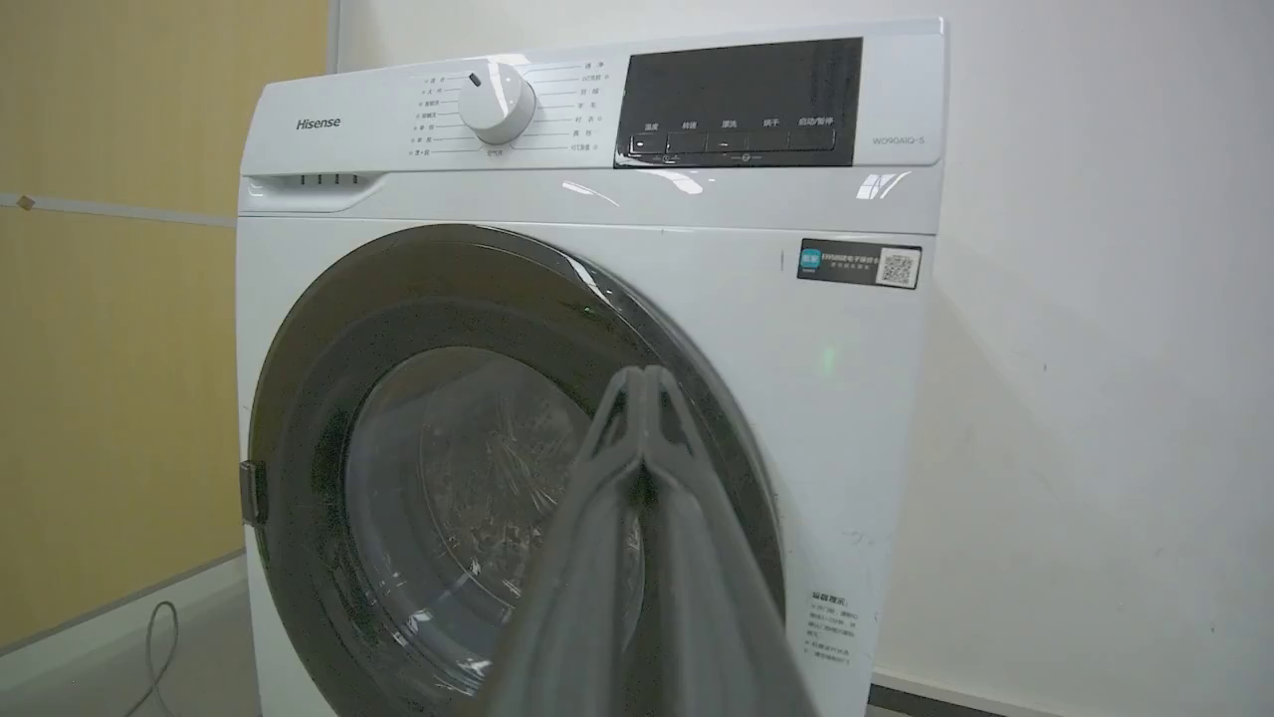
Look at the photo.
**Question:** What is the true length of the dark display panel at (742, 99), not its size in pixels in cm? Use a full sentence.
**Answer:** From one end to the other, the dark display panel at (742, 99) is roughly 15.1 centimeters.

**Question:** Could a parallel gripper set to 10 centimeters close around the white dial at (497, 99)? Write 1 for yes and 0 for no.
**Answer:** 1

